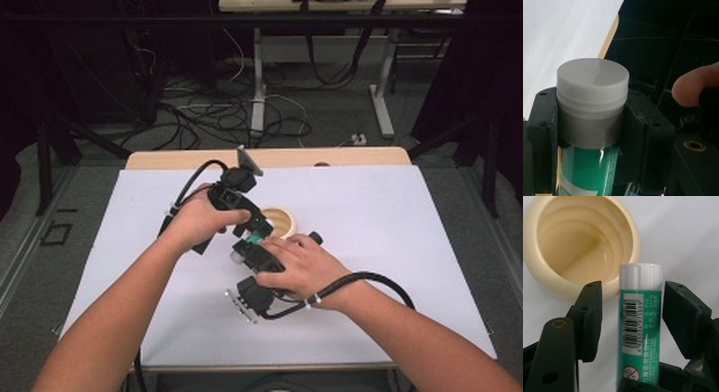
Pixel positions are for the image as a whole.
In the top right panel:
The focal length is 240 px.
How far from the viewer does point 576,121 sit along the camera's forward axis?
8.8cm

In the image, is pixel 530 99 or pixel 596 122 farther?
pixel 530 99

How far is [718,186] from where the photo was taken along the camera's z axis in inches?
2.46

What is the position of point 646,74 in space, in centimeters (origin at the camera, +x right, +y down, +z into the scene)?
(14.3, -13.9, 149.9)

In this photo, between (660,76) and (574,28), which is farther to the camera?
(660,76)

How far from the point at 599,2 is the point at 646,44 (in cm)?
104.7

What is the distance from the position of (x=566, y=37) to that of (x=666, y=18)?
113.8 cm

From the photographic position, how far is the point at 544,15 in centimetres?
27.5

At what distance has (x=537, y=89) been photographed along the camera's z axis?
311 mm

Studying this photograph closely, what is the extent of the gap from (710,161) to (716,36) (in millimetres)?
1400

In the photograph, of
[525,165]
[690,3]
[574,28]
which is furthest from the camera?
[690,3]

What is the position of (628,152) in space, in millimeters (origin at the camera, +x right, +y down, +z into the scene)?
(2, 20, 94)

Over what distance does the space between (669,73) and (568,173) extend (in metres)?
1.400

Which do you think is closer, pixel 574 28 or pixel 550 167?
pixel 550 167

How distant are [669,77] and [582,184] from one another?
1410 mm

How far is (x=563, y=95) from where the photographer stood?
0.283 feet

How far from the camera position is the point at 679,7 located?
1.345 metres

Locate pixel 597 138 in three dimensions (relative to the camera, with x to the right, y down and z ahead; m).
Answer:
(-0.009, 0.015, 0.091)

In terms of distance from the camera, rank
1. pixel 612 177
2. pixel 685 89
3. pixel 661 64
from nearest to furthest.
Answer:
pixel 612 177
pixel 685 89
pixel 661 64

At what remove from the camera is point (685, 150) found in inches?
2.91

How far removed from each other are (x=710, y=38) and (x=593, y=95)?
139.2 cm

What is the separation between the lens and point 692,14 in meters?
1.341

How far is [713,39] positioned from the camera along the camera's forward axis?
136.2 centimetres
